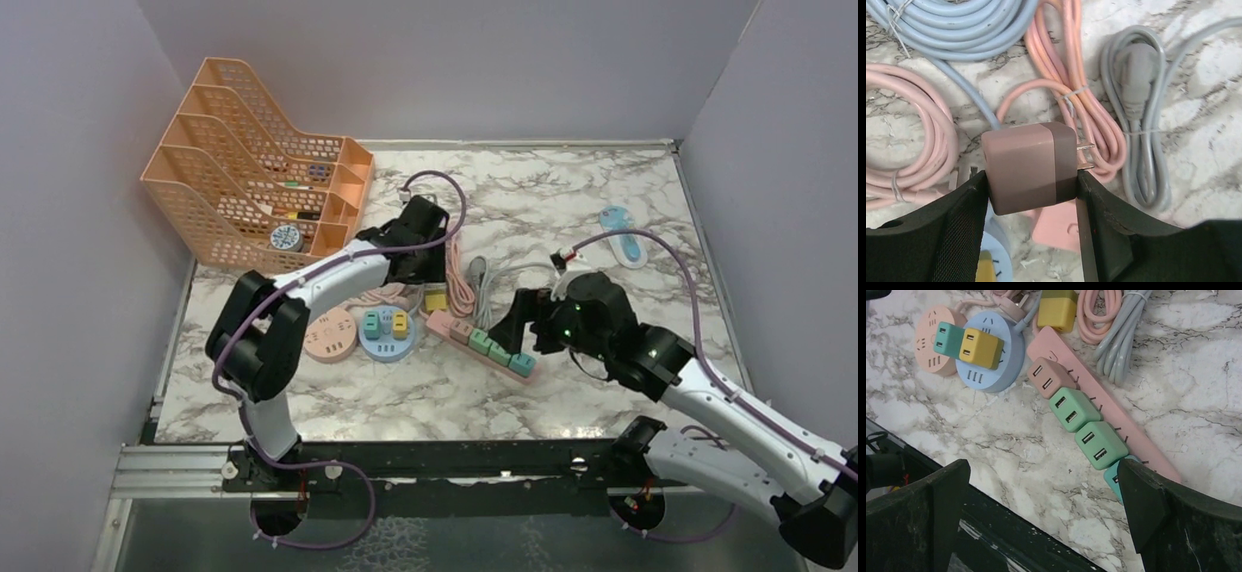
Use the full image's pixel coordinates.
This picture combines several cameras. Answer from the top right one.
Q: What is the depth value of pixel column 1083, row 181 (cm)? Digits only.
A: 12.5
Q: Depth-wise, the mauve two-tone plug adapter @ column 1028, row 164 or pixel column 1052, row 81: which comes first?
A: mauve two-tone plug adapter @ column 1028, row 164
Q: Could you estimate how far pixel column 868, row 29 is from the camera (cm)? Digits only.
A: 17.4
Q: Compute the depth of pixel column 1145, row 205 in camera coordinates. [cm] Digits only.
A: 22.2
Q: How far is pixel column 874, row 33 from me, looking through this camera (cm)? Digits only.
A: 17.6
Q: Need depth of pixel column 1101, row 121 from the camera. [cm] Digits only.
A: 21.7
